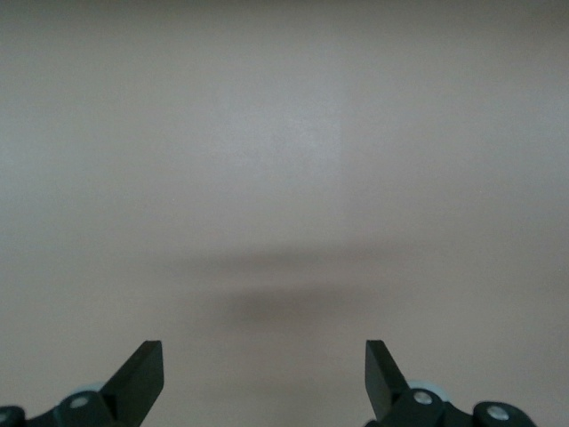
Along the camera's viewing axis, point (261, 281) is 56.1cm out.
The distance from the camera to point (293, 411) comes out to 58.2cm.
The distance separating point (261, 281) and point (498, 62) is roughly 50.4cm.
Along the camera's viewing axis, point (268, 326) is 56.8cm out.
The distance from point (409, 170) to point (85, 324) is 58.6cm.
